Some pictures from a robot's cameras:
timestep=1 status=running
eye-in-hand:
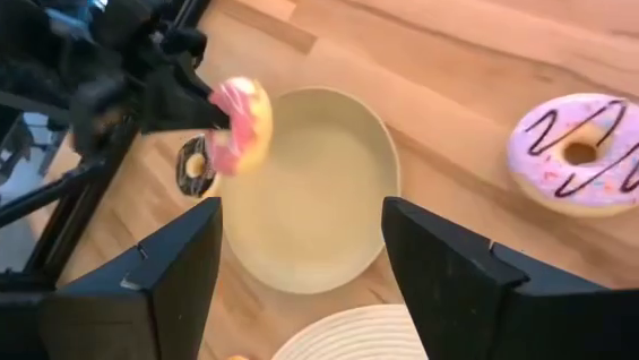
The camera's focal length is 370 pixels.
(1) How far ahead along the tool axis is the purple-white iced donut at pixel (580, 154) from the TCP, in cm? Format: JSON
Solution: {"result_cm": 13.9}
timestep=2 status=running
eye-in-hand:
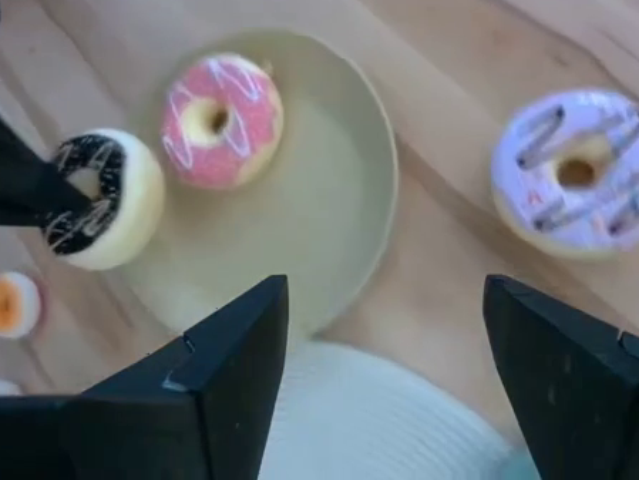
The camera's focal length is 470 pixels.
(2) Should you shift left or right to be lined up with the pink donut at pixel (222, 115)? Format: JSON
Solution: {"result": "left"}
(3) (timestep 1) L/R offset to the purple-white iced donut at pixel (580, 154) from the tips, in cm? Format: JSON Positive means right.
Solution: {"right_cm": 19.9}
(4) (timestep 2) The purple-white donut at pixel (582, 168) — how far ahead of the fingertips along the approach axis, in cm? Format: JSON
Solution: {"result_cm": 13.0}
